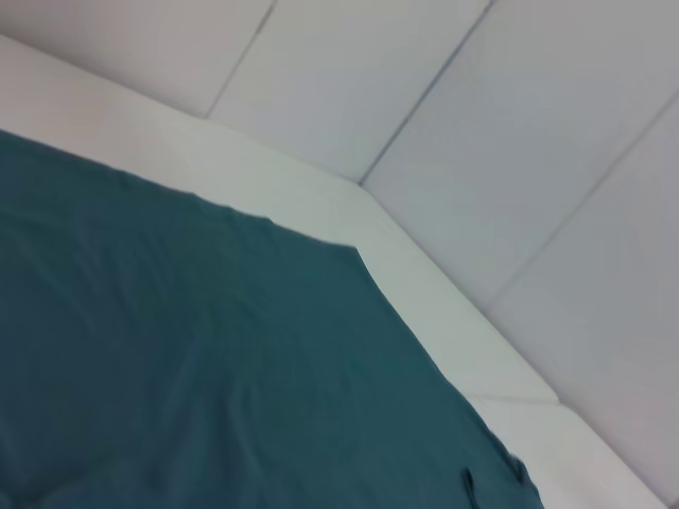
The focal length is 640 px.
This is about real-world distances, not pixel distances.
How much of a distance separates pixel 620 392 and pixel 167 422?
73.0 cm

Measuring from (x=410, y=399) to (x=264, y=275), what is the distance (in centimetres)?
19.7

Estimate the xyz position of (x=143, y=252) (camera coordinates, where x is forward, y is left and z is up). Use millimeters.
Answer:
(570, 166, 5)

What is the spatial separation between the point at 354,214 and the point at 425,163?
8.05 inches

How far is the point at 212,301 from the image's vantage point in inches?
22.48

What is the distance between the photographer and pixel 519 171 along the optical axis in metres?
1.09

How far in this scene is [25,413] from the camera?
354 millimetres

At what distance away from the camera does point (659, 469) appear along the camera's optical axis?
0.88 meters

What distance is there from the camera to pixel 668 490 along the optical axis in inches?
33.93

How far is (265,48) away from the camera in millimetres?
1007

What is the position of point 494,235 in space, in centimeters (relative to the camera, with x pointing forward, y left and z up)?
(110.0, -27.5, 3.9)

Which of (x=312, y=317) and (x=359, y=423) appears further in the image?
(x=312, y=317)

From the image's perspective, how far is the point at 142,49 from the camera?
35.89 inches

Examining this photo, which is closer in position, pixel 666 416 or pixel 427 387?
pixel 427 387

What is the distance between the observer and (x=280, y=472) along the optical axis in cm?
43.7

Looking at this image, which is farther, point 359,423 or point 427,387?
point 427,387

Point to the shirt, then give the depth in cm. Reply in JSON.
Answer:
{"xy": [213, 371], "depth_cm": 48.7}

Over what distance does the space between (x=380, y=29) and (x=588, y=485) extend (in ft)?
2.50
